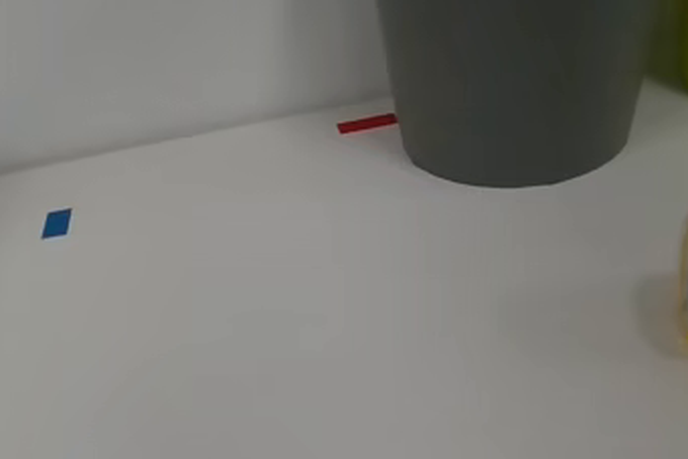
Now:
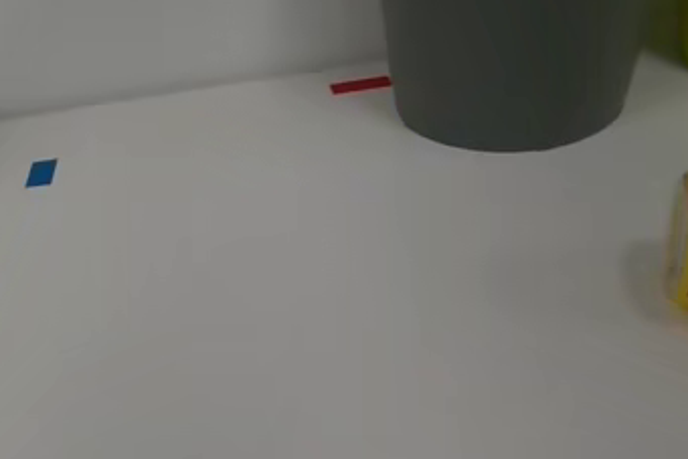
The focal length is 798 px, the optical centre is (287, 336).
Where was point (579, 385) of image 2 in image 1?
[596, 424]
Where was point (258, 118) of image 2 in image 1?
[266, 160]
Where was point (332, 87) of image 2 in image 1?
[339, 127]
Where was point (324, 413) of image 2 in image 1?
out of view
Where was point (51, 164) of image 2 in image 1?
[66, 214]
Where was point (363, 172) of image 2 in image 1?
[372, 212]
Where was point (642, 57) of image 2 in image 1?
[645, 85]
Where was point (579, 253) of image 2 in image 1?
[591, 289]
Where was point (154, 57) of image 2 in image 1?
[163, 103]
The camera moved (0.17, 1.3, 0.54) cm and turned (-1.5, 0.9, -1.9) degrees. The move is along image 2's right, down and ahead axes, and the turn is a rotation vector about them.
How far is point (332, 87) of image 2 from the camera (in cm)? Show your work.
In image 1: (339, 127)
Lens distortion: small
Without the rotation = (339, 127) rotated by (1.5, -0.9, 1.9) degrees = (334, 106)
Disparity in y = 106 - 87 = 19 px
Pixels from centre = 106 - 336 = -230 px
Depth = (focal length * move down - pixels from centre * move ahead) / disparity = (798 * 1.3 - (-230) * 0.54) / 19 = (1037.4 - (-124.2)) / 19 = 1161.6 / 19 = 61.1 cm
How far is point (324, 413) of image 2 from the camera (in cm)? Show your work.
In image 1: out of view, so can't triangulate
Depth ≈ 35.8 cm
